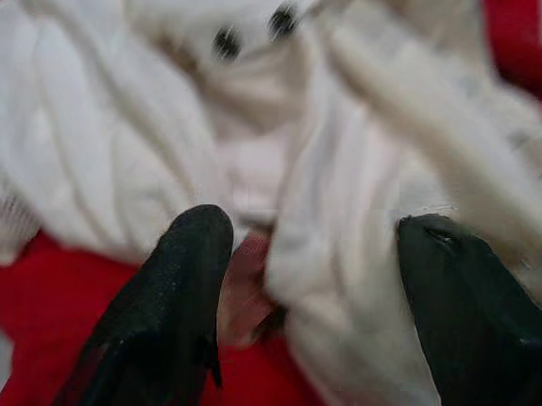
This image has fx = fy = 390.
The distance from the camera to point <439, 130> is 112 mm.
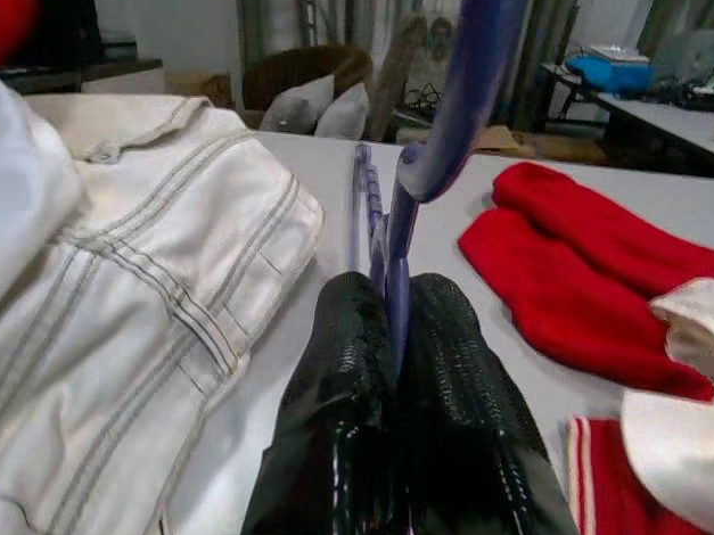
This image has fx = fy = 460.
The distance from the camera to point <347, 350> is 67 mm.
